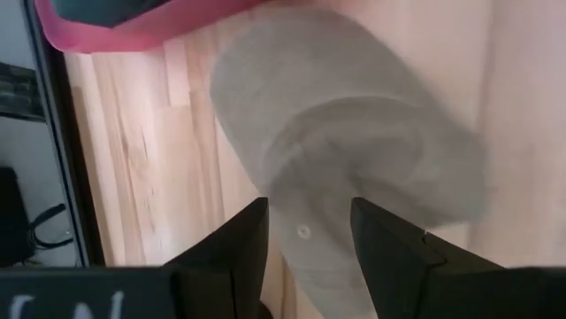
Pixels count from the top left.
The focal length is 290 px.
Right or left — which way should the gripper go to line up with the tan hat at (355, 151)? right
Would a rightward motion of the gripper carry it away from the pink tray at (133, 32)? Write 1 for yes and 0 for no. 1
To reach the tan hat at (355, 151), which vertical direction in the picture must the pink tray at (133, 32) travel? down
